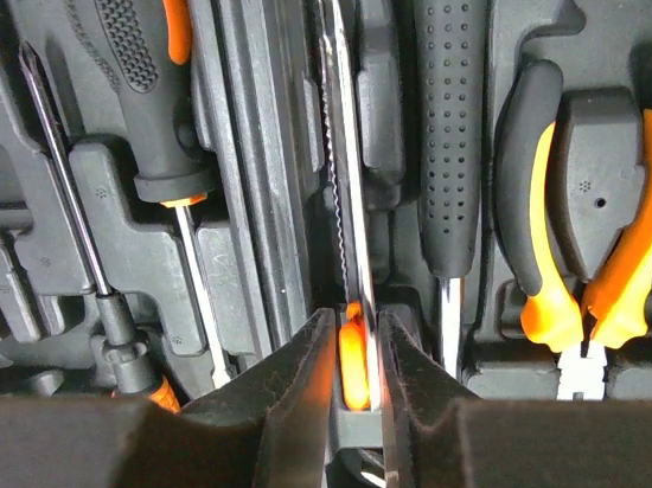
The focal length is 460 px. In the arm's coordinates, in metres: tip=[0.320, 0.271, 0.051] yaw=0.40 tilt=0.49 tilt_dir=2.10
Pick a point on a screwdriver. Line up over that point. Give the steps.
Screwdriver: pixel (133, 27)
Spot straight below the gripper: (356, 319)
Gap right in the picture ~ -0.056 m
Gap up in the picture ~ 0.086 m
Picture right, in the arm's axes = (cos(yaw), sin(yaw)) = (cos(0.40), sin(0.40)) = (0.921, 0.389)
Picture up, in the arm's axes = (-sin(yaw), cos(yaw)) = (-0.389, 0.921)
Move = gap right * picture right + gap up * picture up = -0.056 * (0.921, 0.389) + 0.086 * (-0.389, 0.921) = (-0.085, 0.057) m
Goal = tip + move = (0.320, 0.271) + (-0.085, 0.057) = (0.235, 0.328) m
Length of the move = sqrt((-0.085)**2 + 0.057**2) = 0.102 m
Lined up before the move (within 0.02 m)? 0.102 >= 0.02, so no
